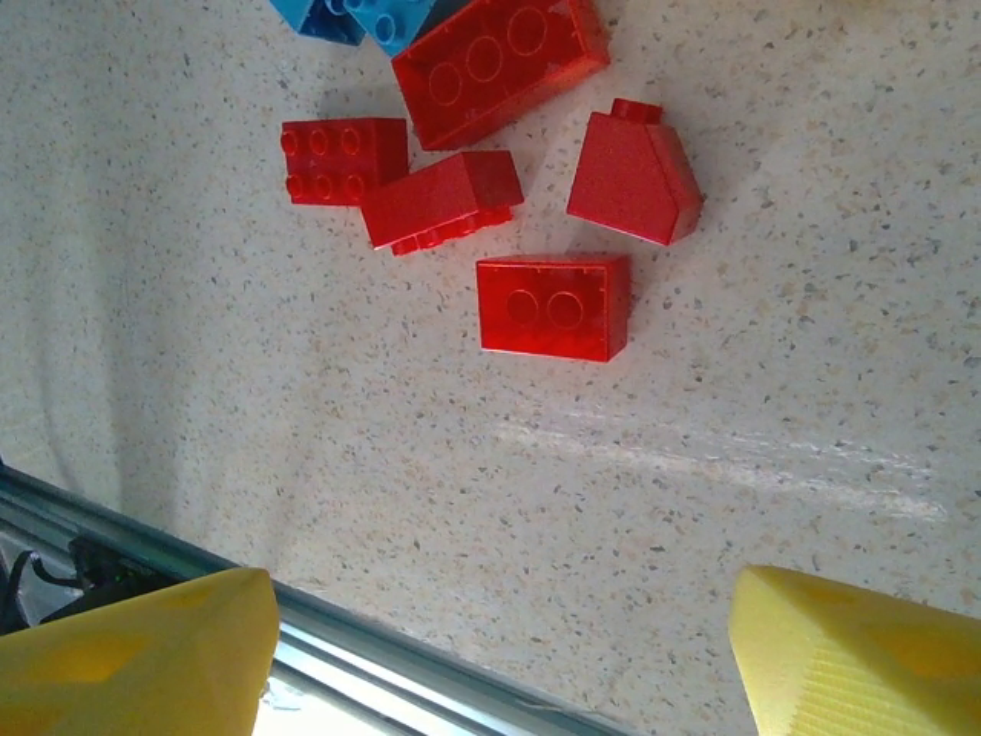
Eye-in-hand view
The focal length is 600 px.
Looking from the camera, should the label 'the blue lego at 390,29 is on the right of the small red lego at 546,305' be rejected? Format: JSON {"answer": "yes"}
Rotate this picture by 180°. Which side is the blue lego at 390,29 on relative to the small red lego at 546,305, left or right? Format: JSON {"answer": "right"}
